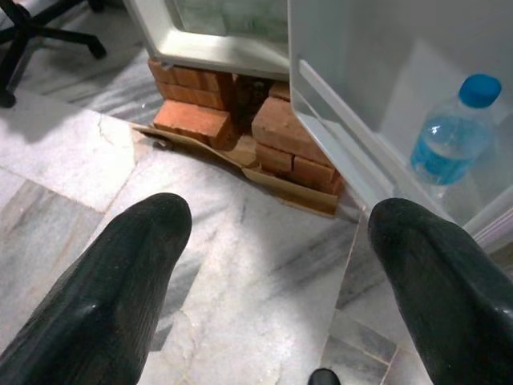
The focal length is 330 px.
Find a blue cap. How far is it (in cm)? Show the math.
Pixel: (480, 91)
Edges: (465, 81), (495, 100)
Size in the image = sqrt((495 - 465)^2 + (100 - 81)^2) = 36 px
Real size ≈ 3.0 cm
Distance = focal length * real size / size in the image = 330 * 3.0 / 36 = 27.5 cm
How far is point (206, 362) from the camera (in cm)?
67.3
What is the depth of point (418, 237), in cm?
7.4
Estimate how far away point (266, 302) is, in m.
0.717
